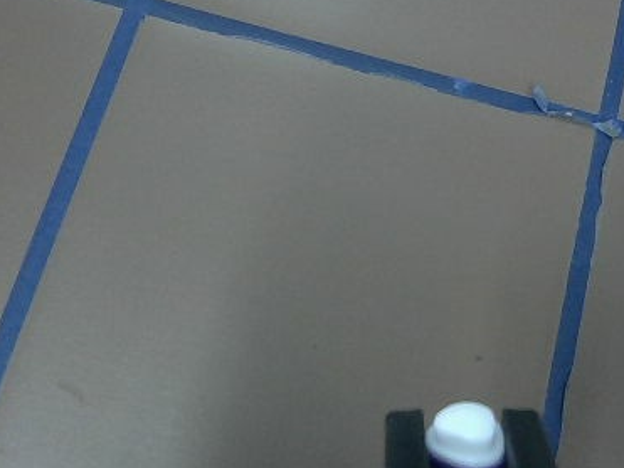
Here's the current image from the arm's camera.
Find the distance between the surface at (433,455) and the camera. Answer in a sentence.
The camera's distance to the surface at (433,455) comes out to 5.5 inches.
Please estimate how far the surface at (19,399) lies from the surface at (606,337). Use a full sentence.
The estimated distance from the surface at (606,337) to the surface at (19,399) is 10.5 inches.
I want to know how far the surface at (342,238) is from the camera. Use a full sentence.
The distance from the camera to the surface at (342,238) is 14.7 inches.
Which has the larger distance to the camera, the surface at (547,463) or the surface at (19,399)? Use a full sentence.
Given the surface at (547,463) and the surface at (19,399), the farther one from the lens is the surface at (19,399).
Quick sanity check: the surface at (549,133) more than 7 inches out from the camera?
Yep.
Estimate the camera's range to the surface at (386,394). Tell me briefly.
The surface at (386,394) is at a depth of 14.1 inches.
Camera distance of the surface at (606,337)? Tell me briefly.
The surface at (606,337) is at a depth of 14.3 inches.
